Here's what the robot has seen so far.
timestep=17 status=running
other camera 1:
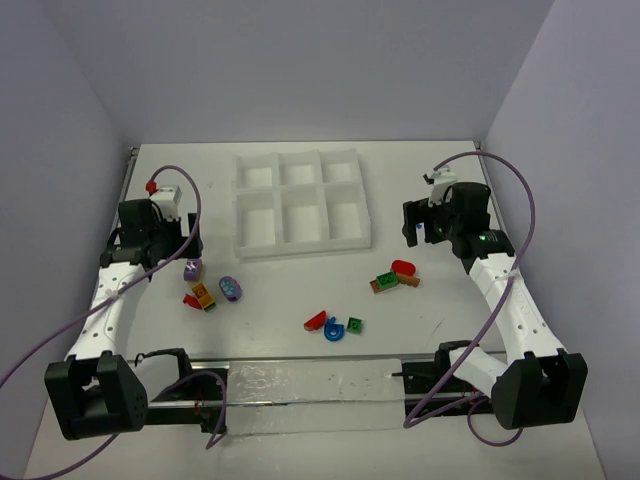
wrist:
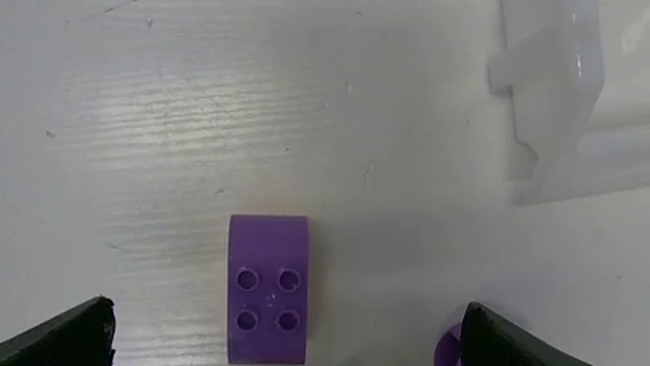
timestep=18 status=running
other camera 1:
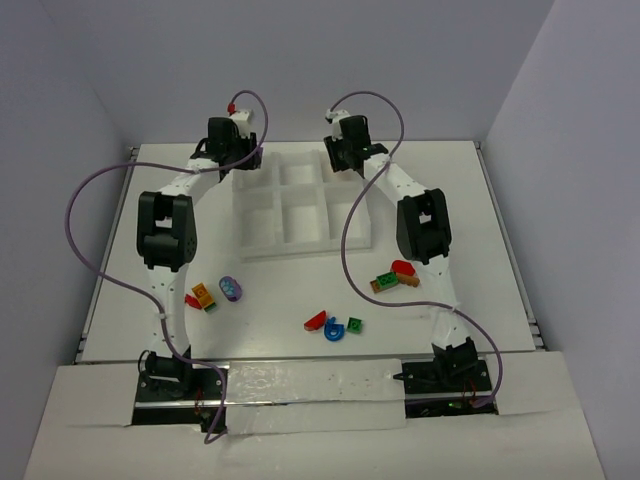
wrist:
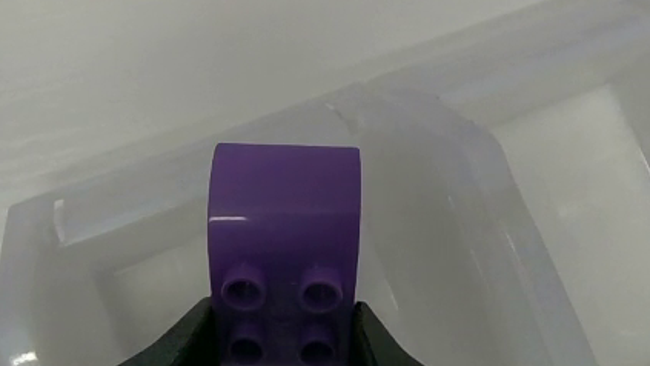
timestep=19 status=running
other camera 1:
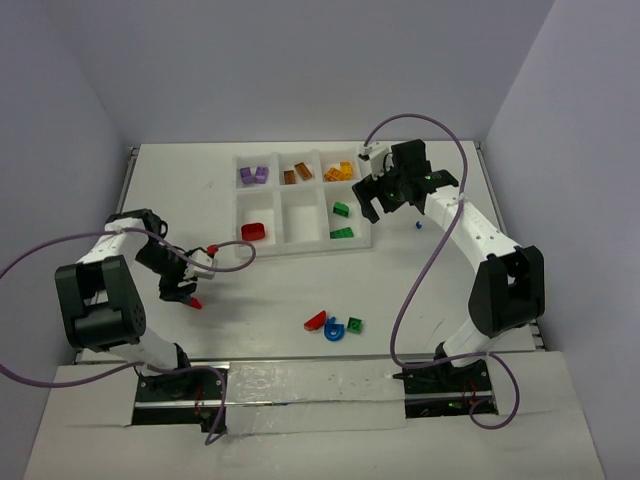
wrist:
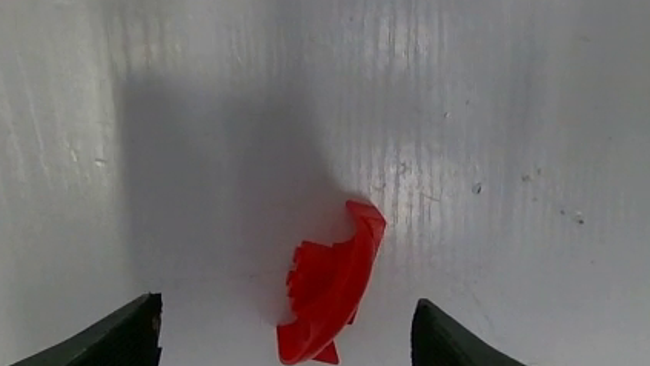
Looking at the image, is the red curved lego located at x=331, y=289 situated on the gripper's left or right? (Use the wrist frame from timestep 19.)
To reach the red curved lego located at x=331, y=289, the hand has to go right.

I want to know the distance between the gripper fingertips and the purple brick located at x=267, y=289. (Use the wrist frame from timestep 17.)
The purple brick located at x=267, y=289 lies roughly 3.3 in from the fingertips.

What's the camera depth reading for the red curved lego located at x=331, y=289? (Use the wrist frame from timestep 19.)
The red curved lego located at x=331, y=289 appears at a camera distance of 6.9 in.

